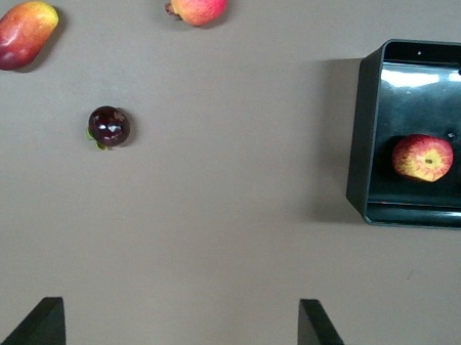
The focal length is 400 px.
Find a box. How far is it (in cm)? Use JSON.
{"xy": [413, 87], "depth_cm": 59.8}
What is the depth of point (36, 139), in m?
0.627
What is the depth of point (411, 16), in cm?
58.4
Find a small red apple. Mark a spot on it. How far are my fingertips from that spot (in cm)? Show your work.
Where the fingertips would meet: pixel (181, 319), depth ≈ 16.4 cm
Small red apple: pixel (422, 157), depth ≈ 54.7 cm
Forward = object depth - fingertip depth = 54.7 - 16.4 = 38.3 cm
Right of the fingertips ≈ 31.0 cm
Down from the fingertips ≈ -7.9 cm
Distance = sqrt(forward^2 + right^2 + down^2) = sqrt(38.3^2 + 31.0^2 + (-7.9)^2) = 49.9 cm
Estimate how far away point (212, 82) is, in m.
0.605
